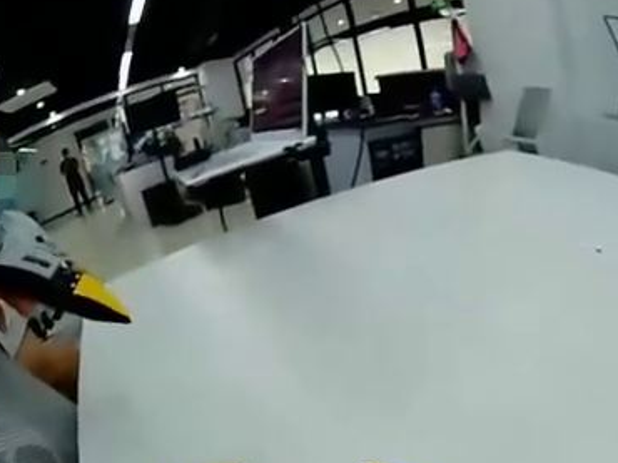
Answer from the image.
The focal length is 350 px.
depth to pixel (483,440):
16.7 centimeters.
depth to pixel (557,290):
28.8 centimeters.
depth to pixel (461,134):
213.5 centimeters.
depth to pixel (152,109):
292.7 centimeters.
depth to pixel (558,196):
53.3 centimeters.
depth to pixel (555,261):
33.6 centimeters.
